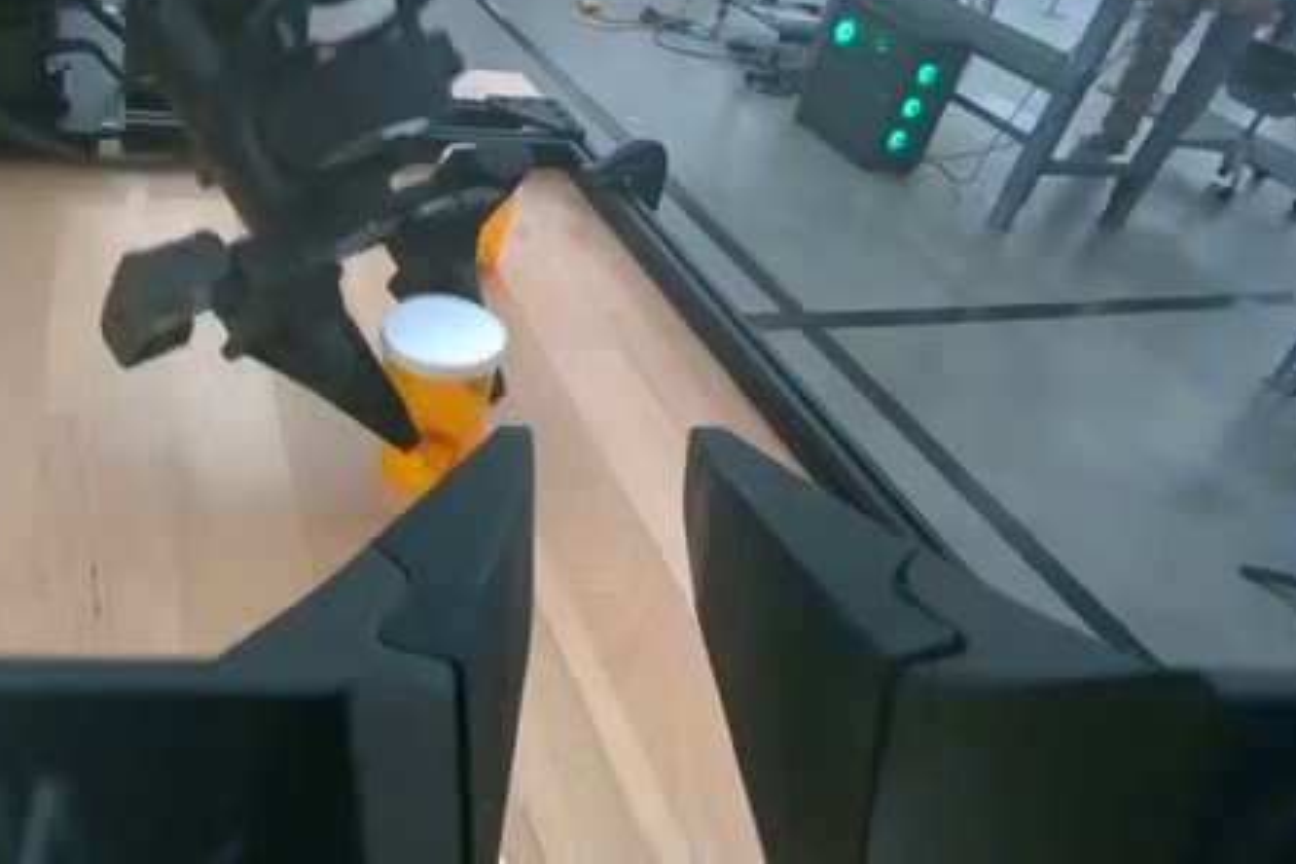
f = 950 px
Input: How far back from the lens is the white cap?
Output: About 34.3 centimetres from the camera.
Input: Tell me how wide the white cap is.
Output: 4.4 centimetres wide.
